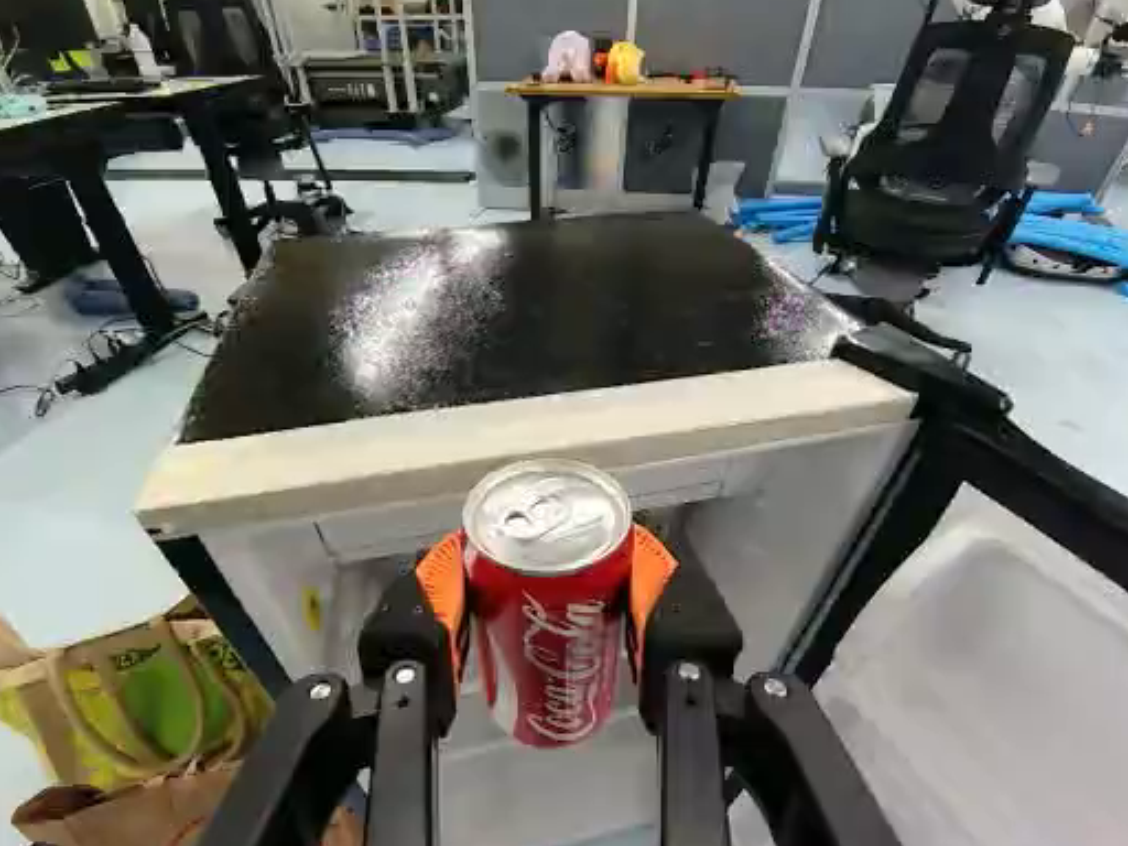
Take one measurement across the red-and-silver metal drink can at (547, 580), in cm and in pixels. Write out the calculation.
True size ~ 11.3 cm
Opposite edges: (547, 461), (547, 745)
Size in pixels = 745 - 461 = 284 px
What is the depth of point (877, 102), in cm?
208.0
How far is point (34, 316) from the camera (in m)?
2.23
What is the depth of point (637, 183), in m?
2.99
